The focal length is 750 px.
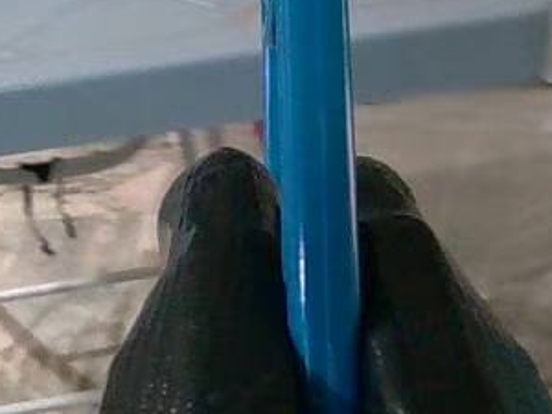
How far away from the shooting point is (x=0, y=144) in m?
0.376

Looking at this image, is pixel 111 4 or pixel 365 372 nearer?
pixel 365 372

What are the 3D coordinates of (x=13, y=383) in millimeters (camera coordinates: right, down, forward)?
(-405, 272, 1145)

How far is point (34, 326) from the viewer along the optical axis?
123.3 centimetres

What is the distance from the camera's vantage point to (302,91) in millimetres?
71

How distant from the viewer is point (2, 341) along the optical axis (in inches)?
47.76

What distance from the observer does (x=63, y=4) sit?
44.8 centimetres

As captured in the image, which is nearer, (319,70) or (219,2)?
(319,70)

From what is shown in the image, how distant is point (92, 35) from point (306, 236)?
1.206ft

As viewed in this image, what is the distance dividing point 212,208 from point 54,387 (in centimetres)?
114.1

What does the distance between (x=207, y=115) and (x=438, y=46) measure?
12.9cm

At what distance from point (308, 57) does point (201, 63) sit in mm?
313

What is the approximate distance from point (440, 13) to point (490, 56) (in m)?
0.035

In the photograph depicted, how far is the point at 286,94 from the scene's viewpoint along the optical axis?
72mm

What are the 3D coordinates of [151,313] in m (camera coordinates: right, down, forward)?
(-0.011, 0.009, 0.066)

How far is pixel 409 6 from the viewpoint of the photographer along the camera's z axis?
41.1cm

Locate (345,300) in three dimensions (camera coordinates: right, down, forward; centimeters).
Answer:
(0.6, 0.8, 6.6)

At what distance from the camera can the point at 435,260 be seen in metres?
0.073

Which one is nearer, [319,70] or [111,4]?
[319,70]

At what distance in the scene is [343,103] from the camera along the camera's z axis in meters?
0.072
